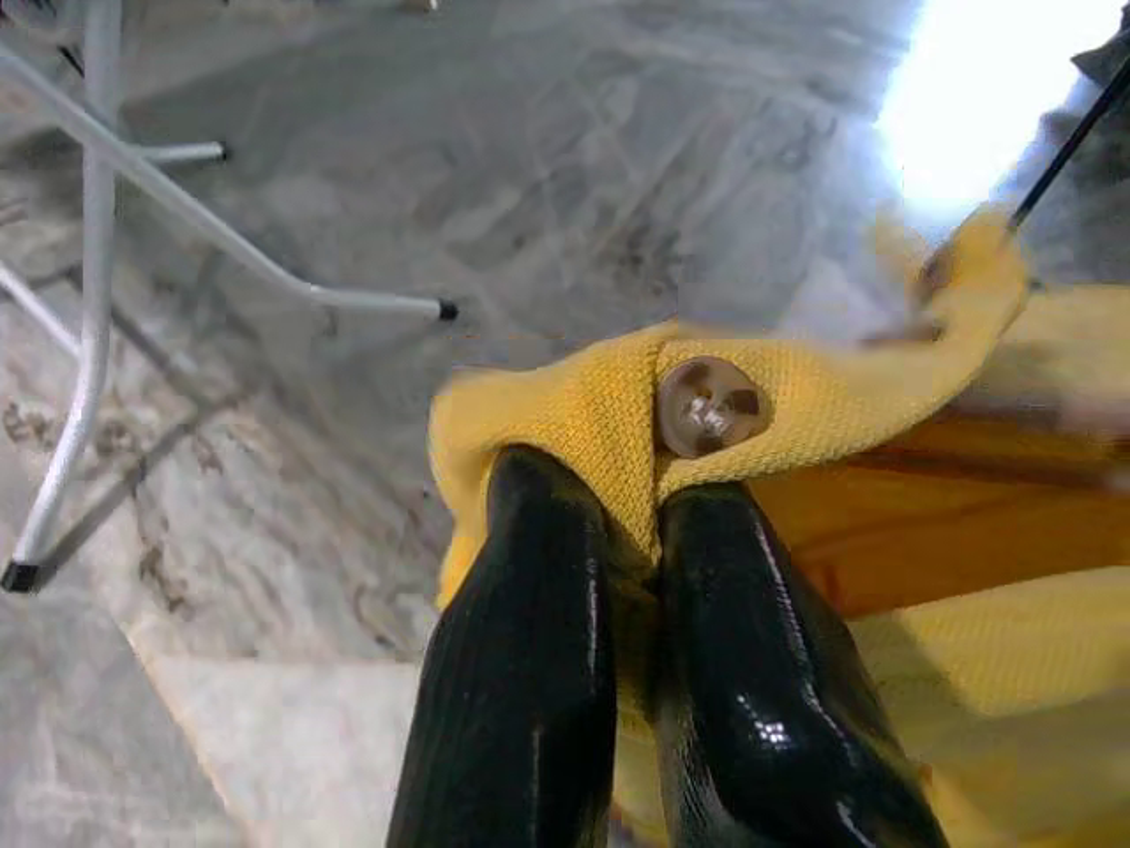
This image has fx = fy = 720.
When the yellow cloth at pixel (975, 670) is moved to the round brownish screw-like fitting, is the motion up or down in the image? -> Up.
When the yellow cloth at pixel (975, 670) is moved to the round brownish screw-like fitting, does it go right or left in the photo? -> Left.
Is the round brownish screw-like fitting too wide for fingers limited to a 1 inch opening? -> No.
